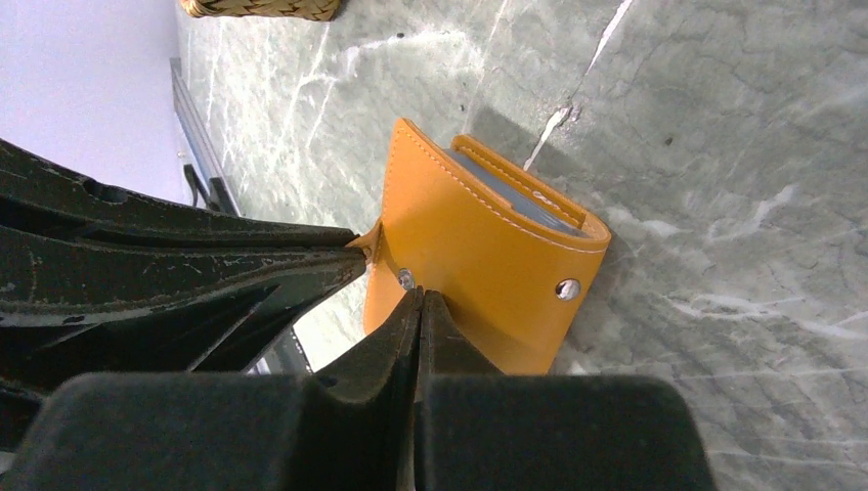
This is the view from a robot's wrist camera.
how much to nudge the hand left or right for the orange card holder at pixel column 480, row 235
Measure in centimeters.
right: 1.7
